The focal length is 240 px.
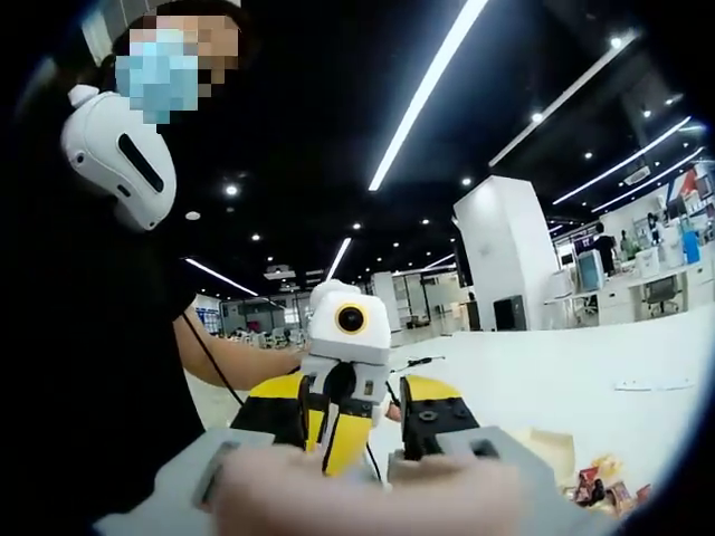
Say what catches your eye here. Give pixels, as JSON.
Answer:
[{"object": "food", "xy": [603, 486]}]

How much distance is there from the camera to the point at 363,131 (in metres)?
2.10

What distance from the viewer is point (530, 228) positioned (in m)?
2.59

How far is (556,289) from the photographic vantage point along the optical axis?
77.16 inches

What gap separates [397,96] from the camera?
166.8 centimetres

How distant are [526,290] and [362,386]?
10.002ft

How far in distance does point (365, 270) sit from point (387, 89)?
14.778ft

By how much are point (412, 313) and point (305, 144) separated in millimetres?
4587

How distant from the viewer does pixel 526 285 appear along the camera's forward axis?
7.815ft

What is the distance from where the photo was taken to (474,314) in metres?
3.47

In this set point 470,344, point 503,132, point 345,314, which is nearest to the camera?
point 345,314

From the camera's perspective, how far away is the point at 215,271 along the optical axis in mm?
4656

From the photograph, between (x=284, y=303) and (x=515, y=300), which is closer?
(x=515, y=300)

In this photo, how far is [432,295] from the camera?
5603 mm

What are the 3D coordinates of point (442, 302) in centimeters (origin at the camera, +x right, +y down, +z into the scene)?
(215.8, 71.8, 549.8)

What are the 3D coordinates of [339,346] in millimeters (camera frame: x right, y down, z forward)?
(-14, 65, 202)

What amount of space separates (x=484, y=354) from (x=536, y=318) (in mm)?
2105

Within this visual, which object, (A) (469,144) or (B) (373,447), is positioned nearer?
(B) (373,447)
